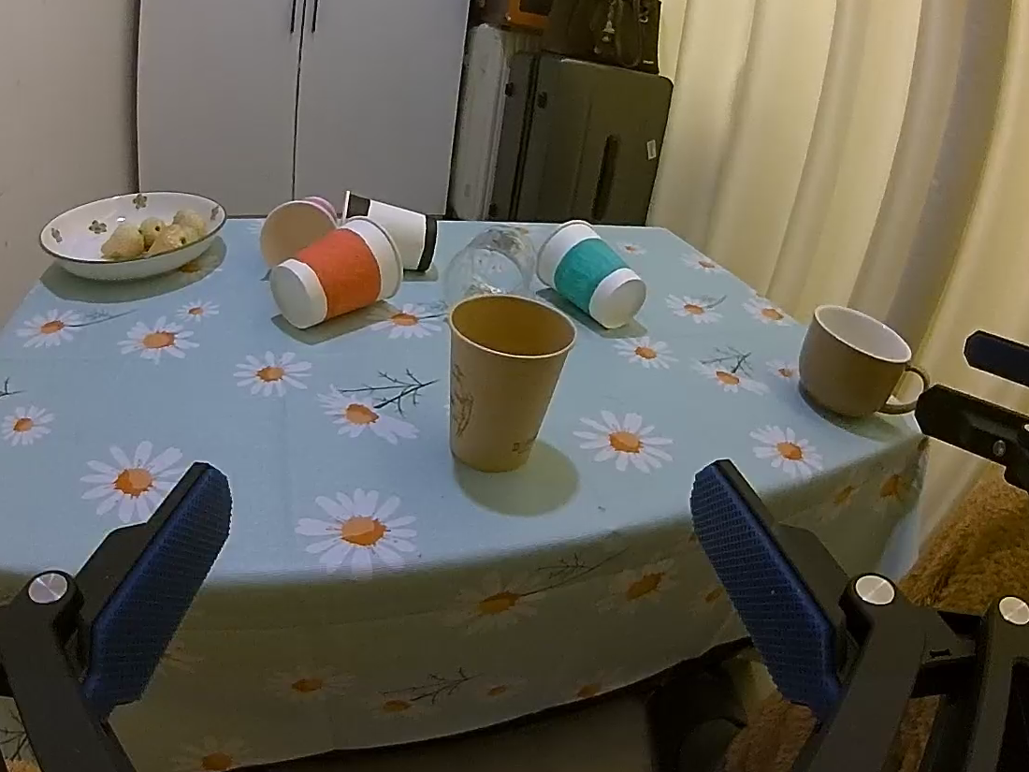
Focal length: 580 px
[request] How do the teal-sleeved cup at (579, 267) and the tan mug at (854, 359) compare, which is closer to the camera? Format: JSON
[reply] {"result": "tan mug"}
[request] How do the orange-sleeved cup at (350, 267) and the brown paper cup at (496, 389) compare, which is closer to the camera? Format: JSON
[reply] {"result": "brown paper cup"}
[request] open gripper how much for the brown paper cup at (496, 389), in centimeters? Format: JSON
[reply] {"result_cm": 5.7}
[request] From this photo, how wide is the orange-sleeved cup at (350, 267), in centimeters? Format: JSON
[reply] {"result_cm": 6.3}
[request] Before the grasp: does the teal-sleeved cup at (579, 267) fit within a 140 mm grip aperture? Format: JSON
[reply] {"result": true}
